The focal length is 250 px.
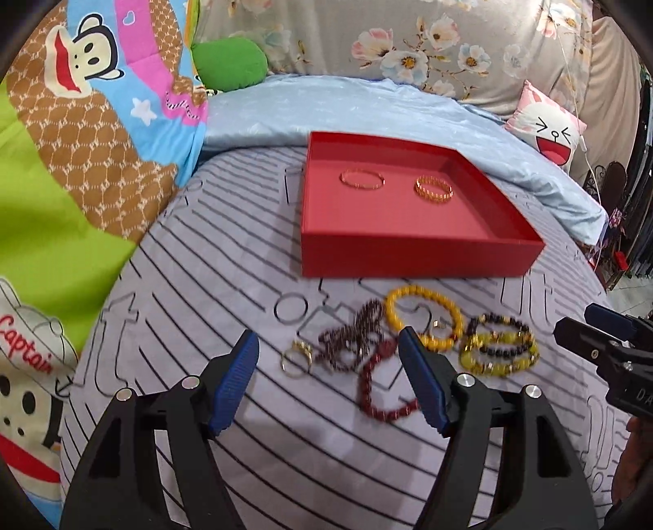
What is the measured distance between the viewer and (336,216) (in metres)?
0.263

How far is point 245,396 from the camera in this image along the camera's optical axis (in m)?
0.136

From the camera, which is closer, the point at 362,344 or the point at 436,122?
the point at 362,344

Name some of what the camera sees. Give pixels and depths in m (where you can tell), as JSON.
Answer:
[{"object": "pink rabbit cushion", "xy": [547, 122]}, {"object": "light blue blanket", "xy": [367, 110], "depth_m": 0.510}, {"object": "wider gold bangle", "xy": [434, 190]}, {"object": "dark red bead bracelet", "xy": [380, 387]}, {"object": "cartoon monkey quilt", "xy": [82, 122]}, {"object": "thin gold bangle", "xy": [362, 179]}]

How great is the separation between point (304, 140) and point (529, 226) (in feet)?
1.142

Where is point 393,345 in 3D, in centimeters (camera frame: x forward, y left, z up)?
(16.7, -4.7, -5.7)

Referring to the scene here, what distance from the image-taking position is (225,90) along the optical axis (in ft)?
2.298

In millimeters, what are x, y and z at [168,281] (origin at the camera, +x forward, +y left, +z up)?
(189, 139, -14)

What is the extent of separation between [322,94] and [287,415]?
783 millimetres

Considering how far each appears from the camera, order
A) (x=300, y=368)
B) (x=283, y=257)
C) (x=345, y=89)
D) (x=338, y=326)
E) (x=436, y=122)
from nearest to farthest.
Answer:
(x=300, y=368)
(x=338, y=326)
(x=283, y=257)
(x=436, y=122)
(x=345, y=89)

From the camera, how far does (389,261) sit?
0.622 feet

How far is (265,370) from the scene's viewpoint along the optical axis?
15.0cm

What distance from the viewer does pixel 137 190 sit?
0.848 feet

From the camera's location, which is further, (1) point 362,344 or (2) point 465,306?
(2) point 465,306

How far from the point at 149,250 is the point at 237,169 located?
18.2cm

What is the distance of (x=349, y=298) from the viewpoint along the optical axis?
19.4 centimetres

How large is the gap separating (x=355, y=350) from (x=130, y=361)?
0.556ft

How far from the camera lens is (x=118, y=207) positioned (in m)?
0.236
